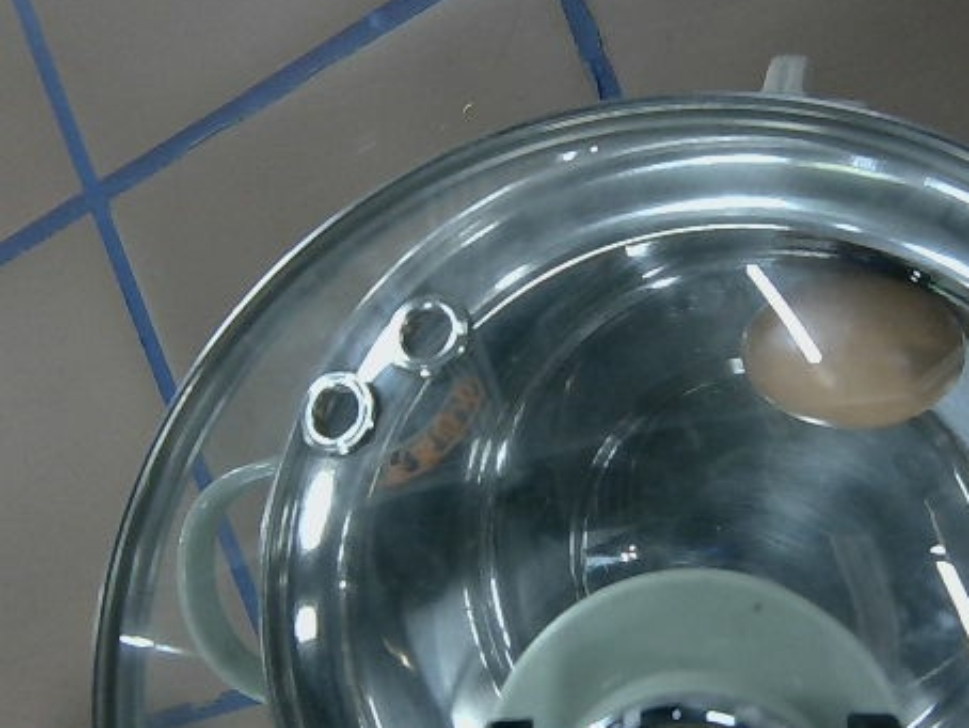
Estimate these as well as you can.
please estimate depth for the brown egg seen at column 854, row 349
0.215 meters
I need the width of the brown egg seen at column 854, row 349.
0.048 meters
